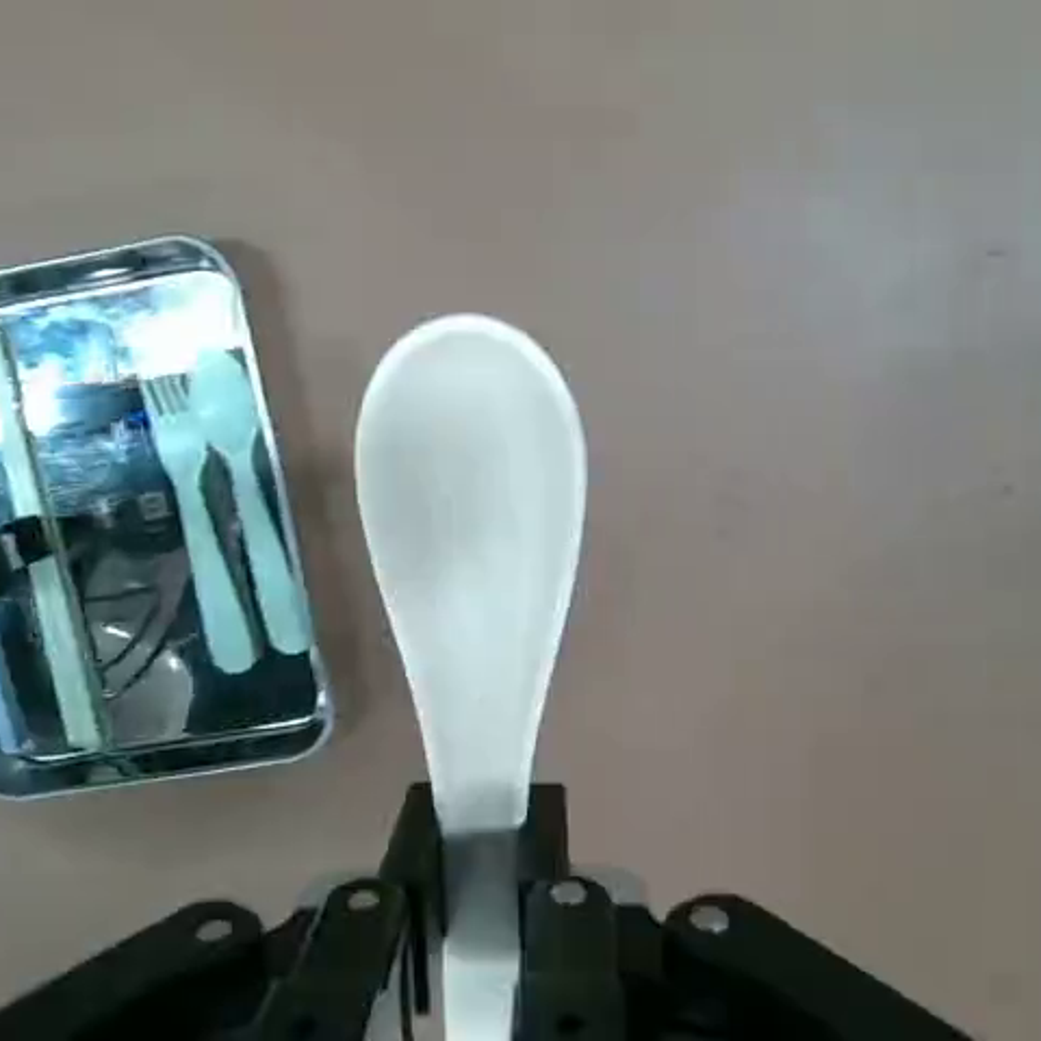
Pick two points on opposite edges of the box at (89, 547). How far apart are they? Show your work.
Actual span ≈ 27.0 cm
Endpoints: (28, 265), (140, 780)
Apparent span = √((140 - 28)² + (780 - 265)²) = 527 px
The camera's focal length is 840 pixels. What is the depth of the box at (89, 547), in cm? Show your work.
Depth = focal length · actual span / apparent span = 840 · 27.0 / 527 = 43.0 cm
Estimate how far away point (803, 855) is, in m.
0.450
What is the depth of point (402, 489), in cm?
13.9
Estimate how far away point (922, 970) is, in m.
0.459
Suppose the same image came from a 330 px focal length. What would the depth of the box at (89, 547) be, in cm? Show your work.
Depth = focal length · actual span / apparent span = 330 · 27.0 / 527 = 16.9 cm
